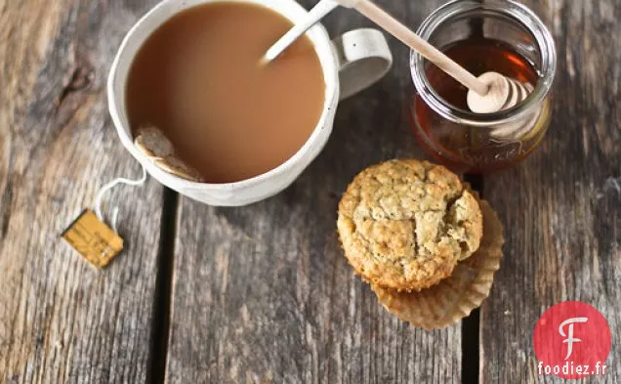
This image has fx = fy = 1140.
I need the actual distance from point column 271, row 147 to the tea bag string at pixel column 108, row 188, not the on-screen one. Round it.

roughly 10 centimetres

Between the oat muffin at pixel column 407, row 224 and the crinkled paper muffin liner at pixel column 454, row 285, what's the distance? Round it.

roughly 4 centimetres

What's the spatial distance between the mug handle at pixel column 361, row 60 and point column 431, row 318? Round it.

roughly 13 centimetres

